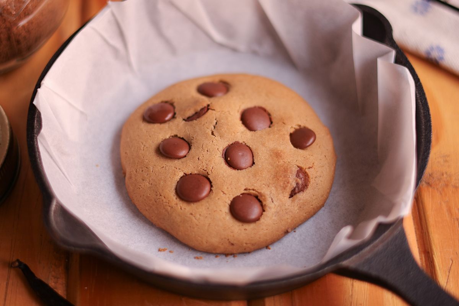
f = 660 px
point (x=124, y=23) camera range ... 36 centimeters
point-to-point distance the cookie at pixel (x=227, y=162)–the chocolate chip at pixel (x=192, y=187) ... 2 centimeters
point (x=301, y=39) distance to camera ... 37 centimeters
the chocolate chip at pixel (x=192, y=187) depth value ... 31 centimeters
